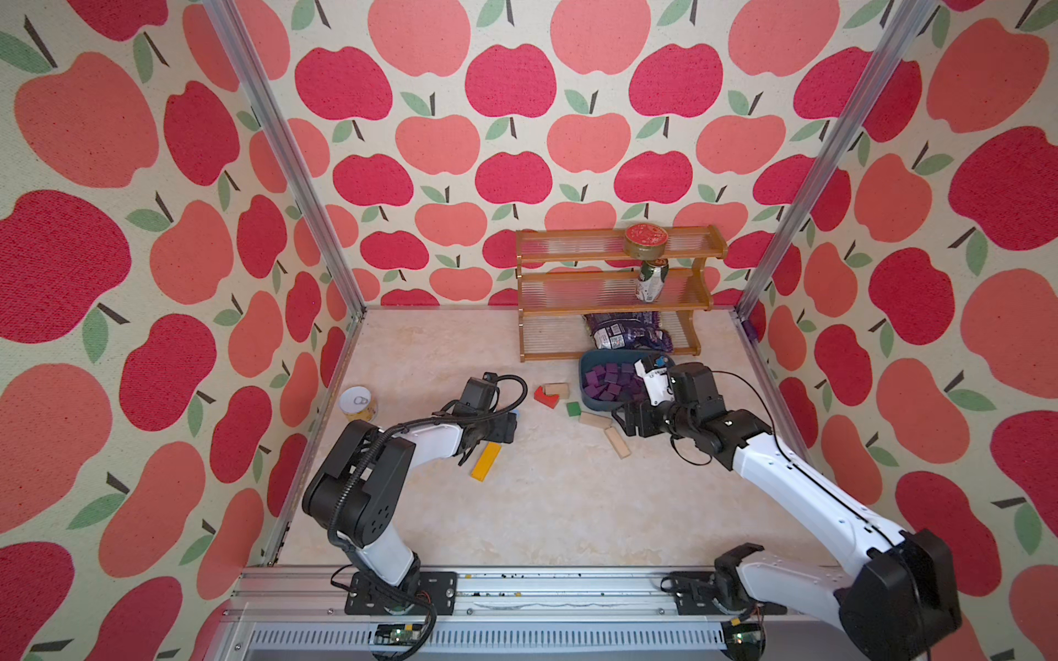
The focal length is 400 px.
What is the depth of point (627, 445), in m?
0.945
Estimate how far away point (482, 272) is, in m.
1.172
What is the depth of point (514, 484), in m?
0.894
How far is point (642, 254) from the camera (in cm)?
91.7
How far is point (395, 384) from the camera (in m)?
1.060
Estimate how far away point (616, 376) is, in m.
1.039
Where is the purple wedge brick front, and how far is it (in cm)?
(592, 380), 104.0 cm
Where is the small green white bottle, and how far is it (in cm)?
(649, 286), 98.4 cm
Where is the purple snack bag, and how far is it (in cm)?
(611, 330), 108.3 cm
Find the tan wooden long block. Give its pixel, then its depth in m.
(617, 442), 0.948 m
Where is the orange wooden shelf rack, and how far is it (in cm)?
(579, 290), 121.8 cm
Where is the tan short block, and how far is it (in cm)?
(563, 389), 102.8 cm
